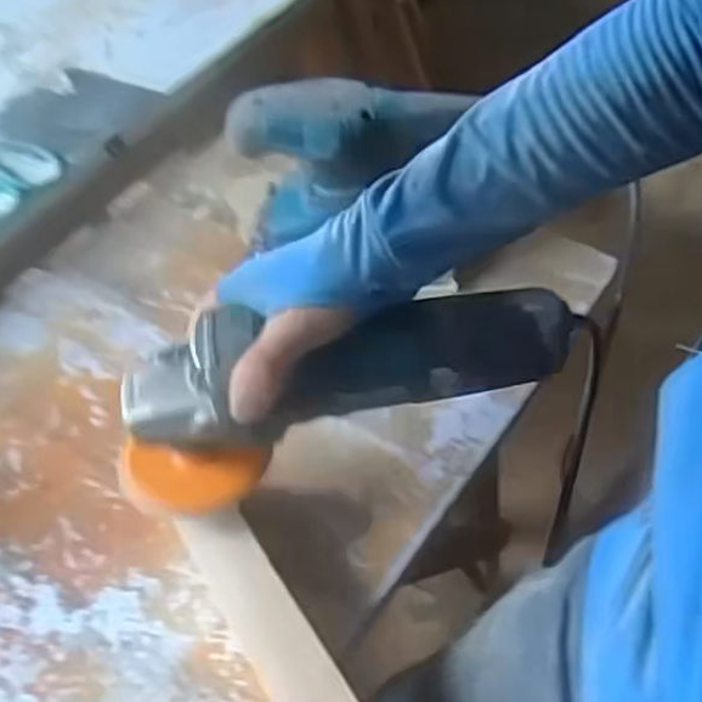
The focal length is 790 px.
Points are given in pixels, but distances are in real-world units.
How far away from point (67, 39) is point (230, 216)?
30.8cm

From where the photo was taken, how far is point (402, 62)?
1877 mm

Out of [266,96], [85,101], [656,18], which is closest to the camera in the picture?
[656,18]

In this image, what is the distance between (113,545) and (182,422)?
0.17m

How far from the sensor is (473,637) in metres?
0.50

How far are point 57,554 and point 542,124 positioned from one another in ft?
1.44

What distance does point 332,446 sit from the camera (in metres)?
0.61

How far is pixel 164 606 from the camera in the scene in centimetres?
55.1

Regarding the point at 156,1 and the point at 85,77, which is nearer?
the point at 85,77

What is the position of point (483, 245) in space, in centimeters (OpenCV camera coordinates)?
(8.0, -6.1, 46.6)

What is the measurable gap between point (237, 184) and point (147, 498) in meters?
0.40

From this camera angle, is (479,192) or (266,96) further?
(266,96)

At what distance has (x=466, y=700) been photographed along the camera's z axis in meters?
0.46

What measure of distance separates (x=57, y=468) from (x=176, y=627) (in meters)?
0.17

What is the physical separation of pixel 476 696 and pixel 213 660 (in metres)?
0.17

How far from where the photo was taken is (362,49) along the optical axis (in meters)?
1.83

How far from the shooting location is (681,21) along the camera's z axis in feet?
1.27

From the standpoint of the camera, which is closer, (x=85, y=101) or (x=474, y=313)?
(x=474, y=313)

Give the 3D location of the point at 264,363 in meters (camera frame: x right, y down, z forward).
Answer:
(-0.043, 0.009, 0.441)

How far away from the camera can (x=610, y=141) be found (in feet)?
1.38

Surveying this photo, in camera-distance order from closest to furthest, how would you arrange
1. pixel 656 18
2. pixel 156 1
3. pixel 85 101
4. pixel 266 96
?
pixel 656 18 < pixel 266 96 < pixel 85 101 < pixel 156 1

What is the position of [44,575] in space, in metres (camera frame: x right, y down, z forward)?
(-0.206, 0.158, 0.582)

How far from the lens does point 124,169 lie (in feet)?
2.74
